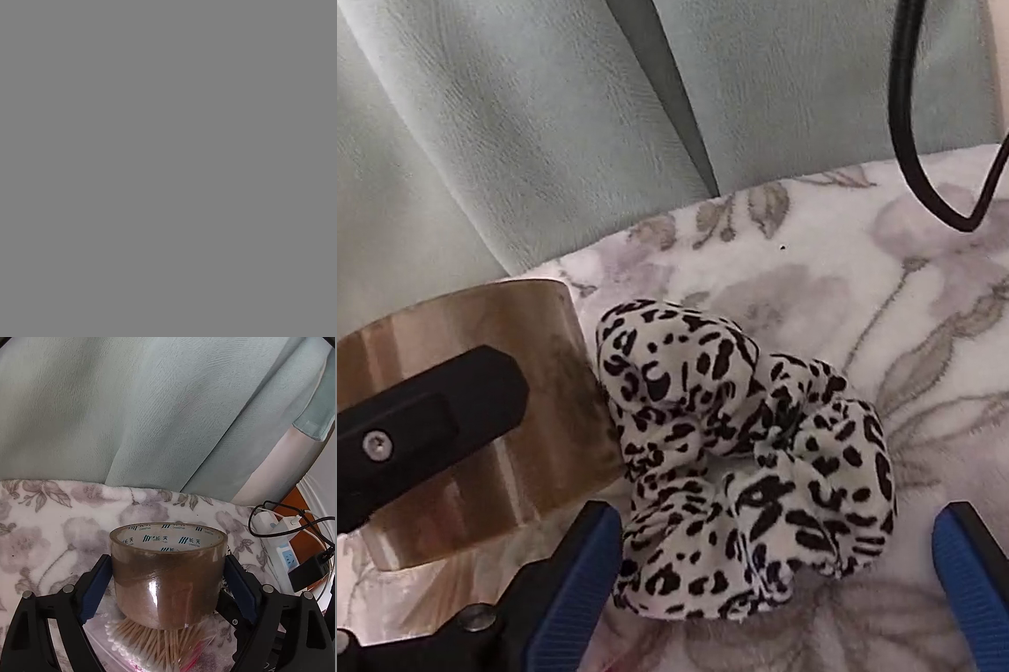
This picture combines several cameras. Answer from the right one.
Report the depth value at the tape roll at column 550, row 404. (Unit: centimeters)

Around 12.1 cm.

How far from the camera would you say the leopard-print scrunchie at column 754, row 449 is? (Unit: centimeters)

Around 12.4 cm.

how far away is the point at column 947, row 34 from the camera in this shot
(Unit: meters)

Around 0.169 m.

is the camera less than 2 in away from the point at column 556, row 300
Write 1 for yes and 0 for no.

0

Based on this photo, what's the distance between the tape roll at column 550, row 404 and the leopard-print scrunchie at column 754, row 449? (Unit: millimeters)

Around 48 mm.

